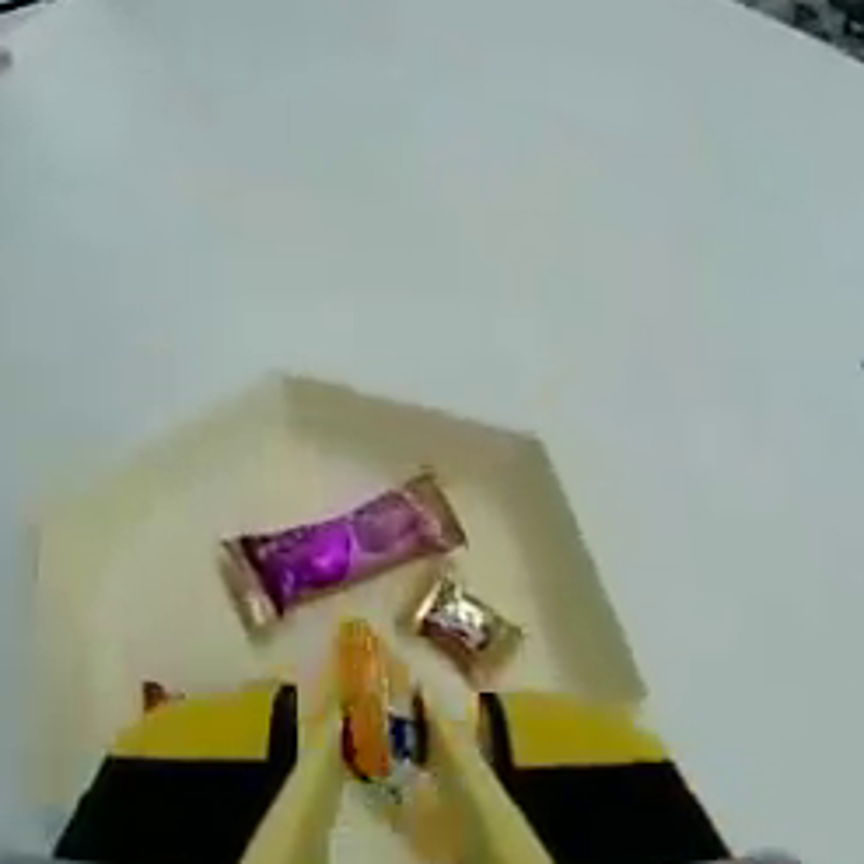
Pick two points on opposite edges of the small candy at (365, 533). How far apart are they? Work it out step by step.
Actual span ≈ 8.8 cm
Opposite edges: (229, 590), (445, 501)
Apparent span = √((445 − 229)² + (590 − 501)²) = 234 px
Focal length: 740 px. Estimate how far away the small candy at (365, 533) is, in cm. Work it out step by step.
Depth = focal length × actual span / apparent span = 740 × 8.8 / 234 = 27.8 cm
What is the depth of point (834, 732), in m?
0.222
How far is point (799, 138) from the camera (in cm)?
58.0
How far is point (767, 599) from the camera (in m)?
0.267
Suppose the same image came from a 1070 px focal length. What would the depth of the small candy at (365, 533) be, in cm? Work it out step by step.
Depth = focal length × actual span / apparent span = 1070 × 8.8 / 234 = 40.2 cm
